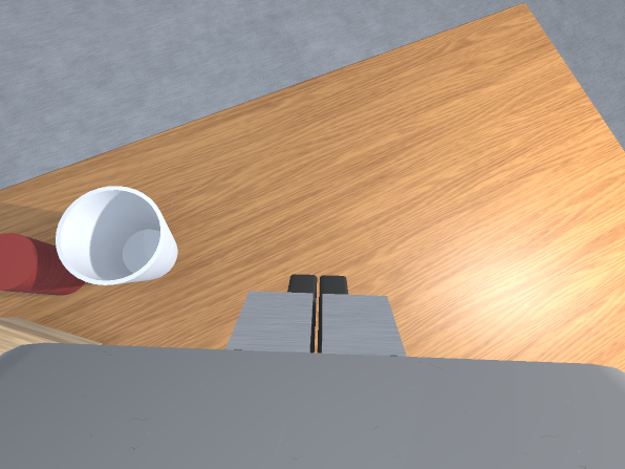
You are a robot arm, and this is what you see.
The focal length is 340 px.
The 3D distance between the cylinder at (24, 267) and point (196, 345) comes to 13.7 centimetres.
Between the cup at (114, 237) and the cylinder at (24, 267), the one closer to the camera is the cylinder.
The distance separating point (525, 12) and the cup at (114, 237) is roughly 54.4 centimetres.
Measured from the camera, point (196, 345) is 30.1 centimetres away.
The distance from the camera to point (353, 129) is 36.8 centimetres.
